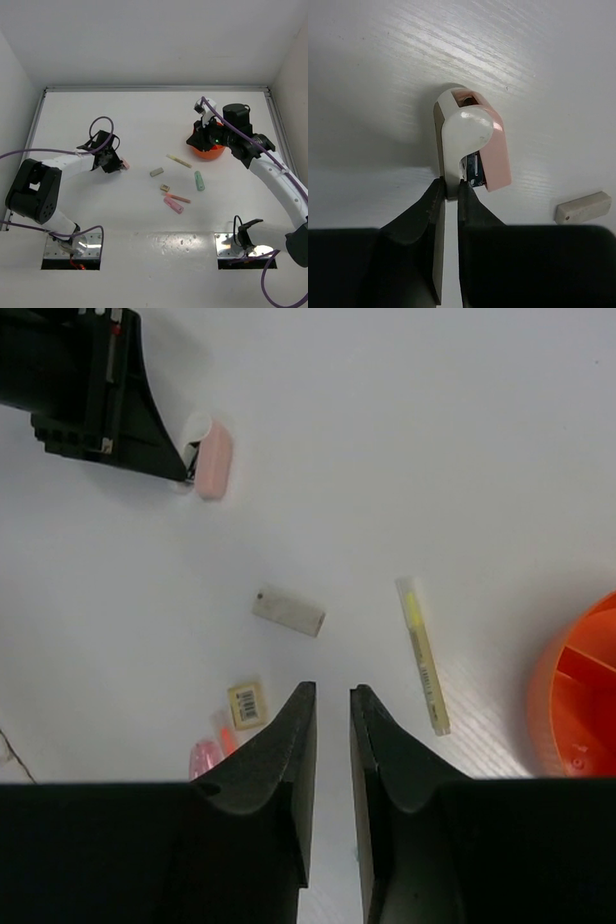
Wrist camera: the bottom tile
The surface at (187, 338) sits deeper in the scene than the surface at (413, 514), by 85 millimetres.
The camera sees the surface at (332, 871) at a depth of 352 millimetres.
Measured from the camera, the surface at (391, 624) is 379 millimetres away.
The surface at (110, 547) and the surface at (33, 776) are 198 millimetres apart.
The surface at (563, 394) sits 386 millimetres from the camera.
